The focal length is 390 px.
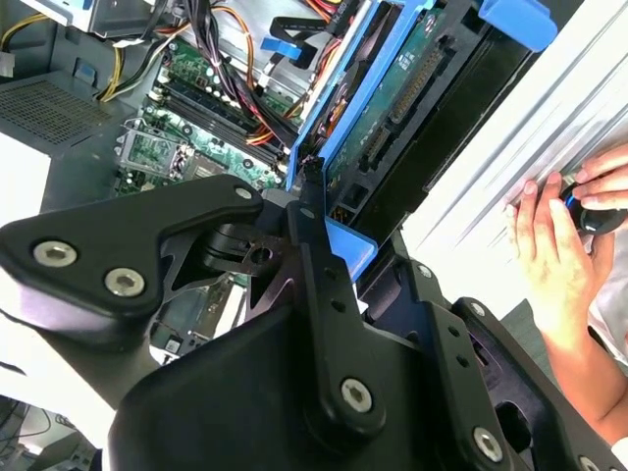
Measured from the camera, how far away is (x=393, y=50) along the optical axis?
122mm

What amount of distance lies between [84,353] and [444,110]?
10.6 centimetres

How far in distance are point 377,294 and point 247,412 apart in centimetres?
7.9

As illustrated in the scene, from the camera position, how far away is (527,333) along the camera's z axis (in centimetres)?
160.1

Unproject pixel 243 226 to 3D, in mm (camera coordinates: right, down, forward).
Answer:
(-18, -2, 105)

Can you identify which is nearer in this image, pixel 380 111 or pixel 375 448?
pixel 375 448

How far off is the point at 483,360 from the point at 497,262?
0.445 meters

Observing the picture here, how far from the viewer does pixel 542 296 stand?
47.4cm

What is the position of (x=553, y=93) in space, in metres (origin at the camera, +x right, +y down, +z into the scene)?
(0.249, -0.144, 0.398)

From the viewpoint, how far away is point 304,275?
86mm

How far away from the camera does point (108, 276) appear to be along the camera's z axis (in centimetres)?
6.5

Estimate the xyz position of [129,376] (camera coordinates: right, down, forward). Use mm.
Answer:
(-30, 23, 63)

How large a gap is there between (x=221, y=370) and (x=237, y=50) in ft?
1.302

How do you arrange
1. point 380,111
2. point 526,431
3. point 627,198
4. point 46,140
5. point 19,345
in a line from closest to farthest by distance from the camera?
1. point 19,345
2. point 526,431
3. point 380,111
4. point 46,140
5. point 627,198

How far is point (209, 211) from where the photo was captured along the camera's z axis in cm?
9.4

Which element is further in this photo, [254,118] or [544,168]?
[544,168]

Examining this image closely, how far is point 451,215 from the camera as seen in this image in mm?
477

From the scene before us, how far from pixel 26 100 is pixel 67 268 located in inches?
14.69

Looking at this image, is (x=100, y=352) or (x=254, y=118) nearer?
(x=100, y=352)

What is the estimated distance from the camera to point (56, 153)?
0.312m

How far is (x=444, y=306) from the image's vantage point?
0.113 metres

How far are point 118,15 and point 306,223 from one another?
26.1cm

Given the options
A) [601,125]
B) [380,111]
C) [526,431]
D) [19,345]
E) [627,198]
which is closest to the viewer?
[19,345]
